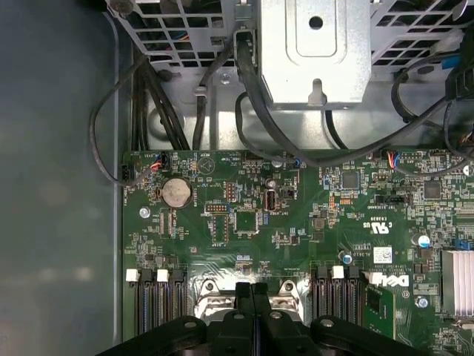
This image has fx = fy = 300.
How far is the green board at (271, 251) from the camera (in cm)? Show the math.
Actual size ≈ 22.4 cm
Endpoints: (123, 249), (440, 254)
Size in the image = √((440 - 123)² + (254 - 249)²) = 317 px
Distance = focal length · actual size / size in the image = 300 · 22.4 / 317 = 21.2 cm
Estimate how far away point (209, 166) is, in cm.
21.0
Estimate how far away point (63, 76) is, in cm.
14.5
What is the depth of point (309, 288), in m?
0.20
